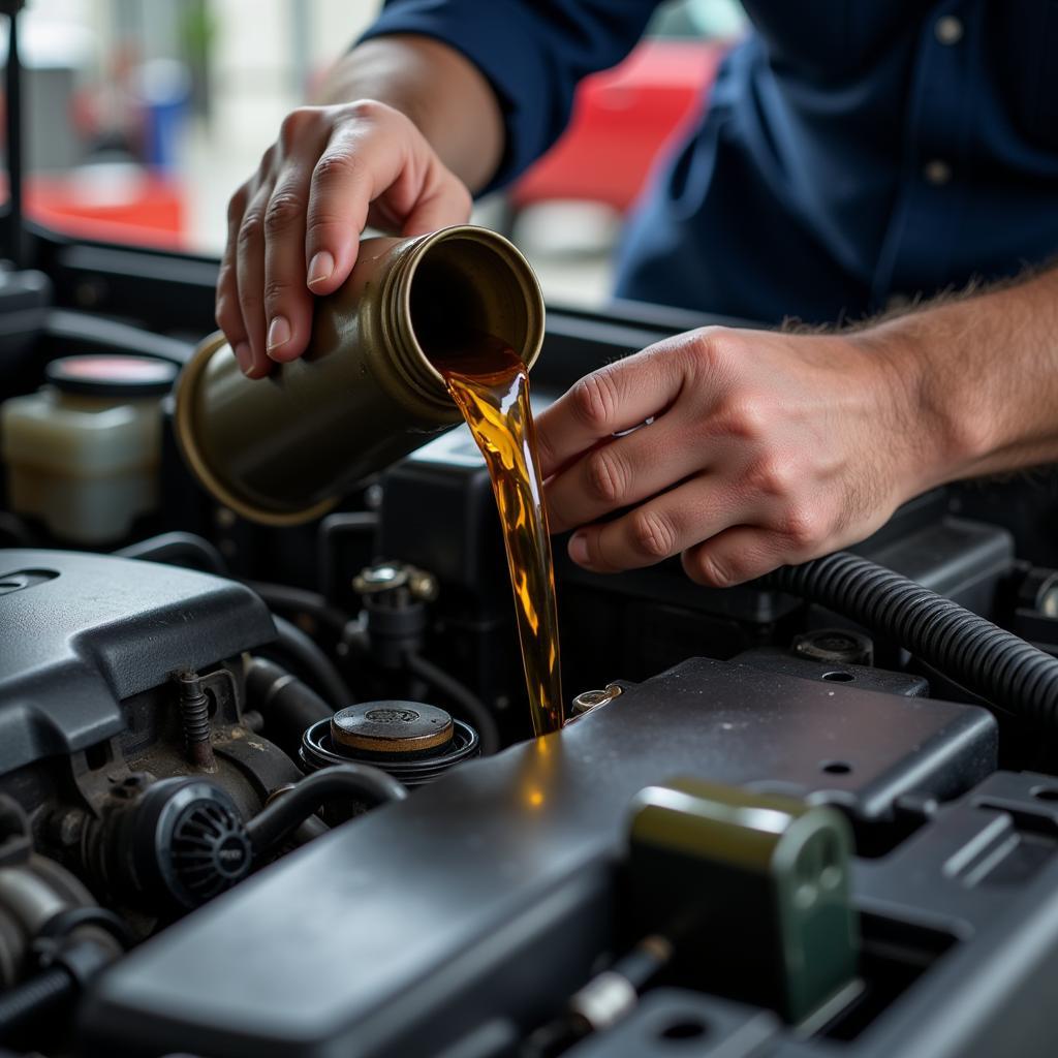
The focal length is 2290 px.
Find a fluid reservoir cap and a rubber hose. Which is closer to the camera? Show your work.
Fluid reservoir cap: pixel (113, 376), depth ~ 146.0 cm
Rubber hose: pixel (318, 796), depth ~ 91.8 cm
Depths: 91.8 < 146.0
Answer: rubber hose
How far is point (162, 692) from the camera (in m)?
1.025
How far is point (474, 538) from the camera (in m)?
1.185
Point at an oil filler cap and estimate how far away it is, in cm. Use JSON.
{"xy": [393, 728], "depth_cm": 100.0}
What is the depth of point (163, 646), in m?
1.017
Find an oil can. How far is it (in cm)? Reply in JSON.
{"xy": [355, 375], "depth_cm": 108.7}
